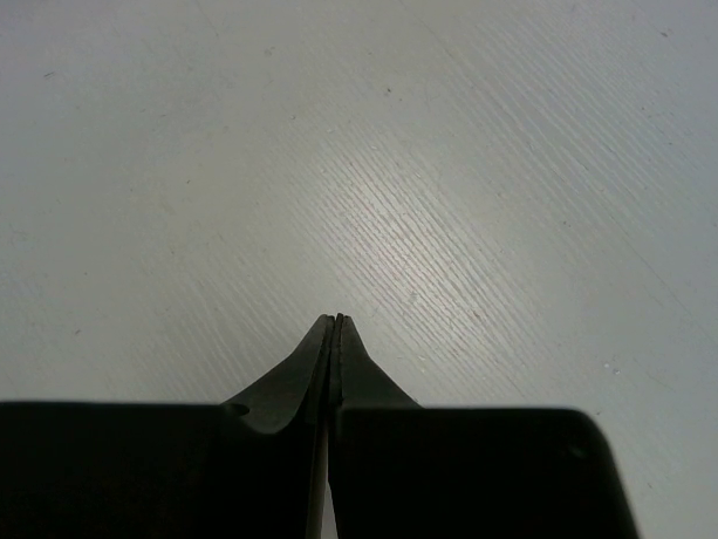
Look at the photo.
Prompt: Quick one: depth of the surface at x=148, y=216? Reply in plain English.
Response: Relative to the camera, the surface at x=148, y=216 sits at a depth of 239mm.

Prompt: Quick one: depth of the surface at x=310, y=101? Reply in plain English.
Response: Relative to the camera, the surface at x=310, y=101 sits at a depth of 249mm.

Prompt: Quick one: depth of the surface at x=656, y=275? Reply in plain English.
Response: Relative to the camera, the surface at x=656, y=275 sits at a depth of 235mm.

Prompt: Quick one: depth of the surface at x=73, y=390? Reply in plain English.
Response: Relative to the camera, the surface at x=73, y=390 sits at a depth of 226mm.

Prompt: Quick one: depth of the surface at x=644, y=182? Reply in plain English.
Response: Relative to the camera, the surface at x=644, y=182 sits at a depth of 243mm.

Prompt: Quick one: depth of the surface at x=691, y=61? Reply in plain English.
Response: Relative to the camera, the surface at x=691, y=61 sits at a depth of 254mm.

